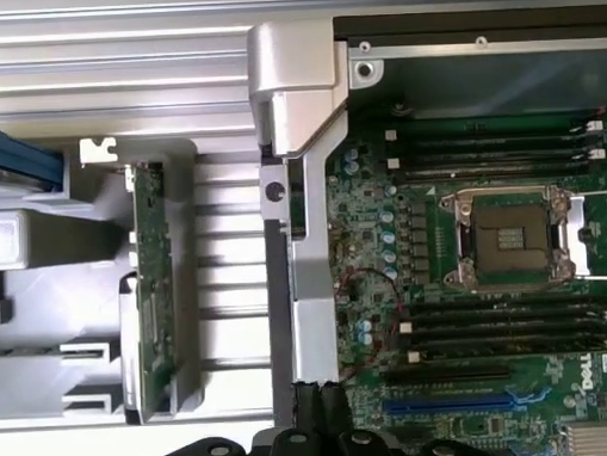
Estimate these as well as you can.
the depth at pixel x=282, y=405? Give it in millimeters. Digits only.
345
Less than 150 mm from the camera: is that where pixel x=152, y=147 is? Reply YES or NO.
NO
dist pixel x=54, y=332 to pixel x=414, y=252? Give it in millimeters. Digits only.
277
I need the actual distance from pixel x=149, y=98 to pixel x=152, y=147, not the on-screen one. Give it in millimeters. Digits only.
40
i need the depth for pixel x=530, y=320
Give it in millimeters. Digits only.
348
What's the straight distance from pixel x=530, y=320 over to pixel x=156, y=414? Give it in millimeters. Digits only.
274
Estimate the distance from the camera to pixel x=414, y=252. Give it in millimeters. Digits only.
342
distance from camera to pixel x=156, y=414? Give it in millimeters. Digits only.
318
